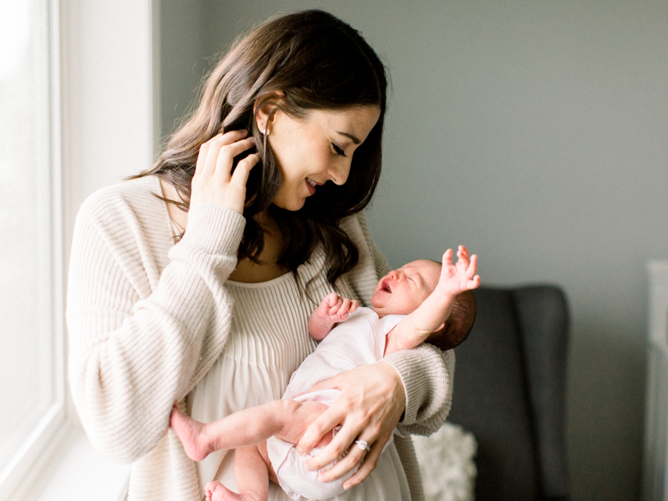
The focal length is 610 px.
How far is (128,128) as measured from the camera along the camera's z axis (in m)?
1.53

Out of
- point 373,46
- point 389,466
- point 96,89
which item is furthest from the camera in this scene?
point 373,46

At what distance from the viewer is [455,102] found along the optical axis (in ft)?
8.24

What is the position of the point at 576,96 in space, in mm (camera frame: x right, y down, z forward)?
(1007, -637, 2522)

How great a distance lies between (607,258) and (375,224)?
101cm

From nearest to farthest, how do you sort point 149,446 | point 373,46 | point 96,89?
point 149,446
point 96,89
point 373,46

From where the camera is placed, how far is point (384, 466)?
113 centimetres

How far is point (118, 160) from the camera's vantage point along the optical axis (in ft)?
5.07

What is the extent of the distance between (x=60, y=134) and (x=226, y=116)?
654 mm

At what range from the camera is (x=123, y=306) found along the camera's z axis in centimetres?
89

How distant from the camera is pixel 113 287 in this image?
891 mm

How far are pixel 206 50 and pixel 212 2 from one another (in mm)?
191

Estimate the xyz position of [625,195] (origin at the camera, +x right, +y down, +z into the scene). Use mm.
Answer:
(1238, -232, 2580)

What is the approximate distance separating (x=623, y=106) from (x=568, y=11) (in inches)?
17.9

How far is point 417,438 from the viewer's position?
199 cm

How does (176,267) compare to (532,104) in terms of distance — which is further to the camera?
(532,104)

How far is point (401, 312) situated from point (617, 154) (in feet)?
5.91

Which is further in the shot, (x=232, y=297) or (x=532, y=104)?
(x=532, y=104)

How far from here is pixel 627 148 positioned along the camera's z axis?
2554 mm

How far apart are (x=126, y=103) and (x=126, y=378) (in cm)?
92

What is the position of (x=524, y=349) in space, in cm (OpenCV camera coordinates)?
(73, 38, 232)

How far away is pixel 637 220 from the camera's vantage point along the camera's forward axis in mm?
2595
